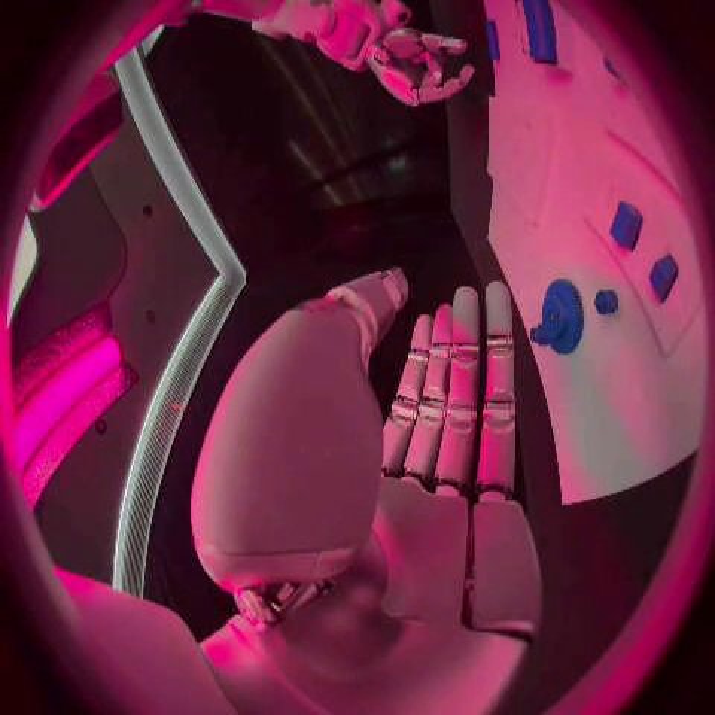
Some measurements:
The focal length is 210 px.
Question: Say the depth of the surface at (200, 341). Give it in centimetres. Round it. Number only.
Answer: 126

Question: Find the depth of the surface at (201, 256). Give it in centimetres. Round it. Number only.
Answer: 135

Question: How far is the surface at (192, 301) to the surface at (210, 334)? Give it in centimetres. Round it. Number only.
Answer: 29

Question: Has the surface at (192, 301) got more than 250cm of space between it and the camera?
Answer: No.

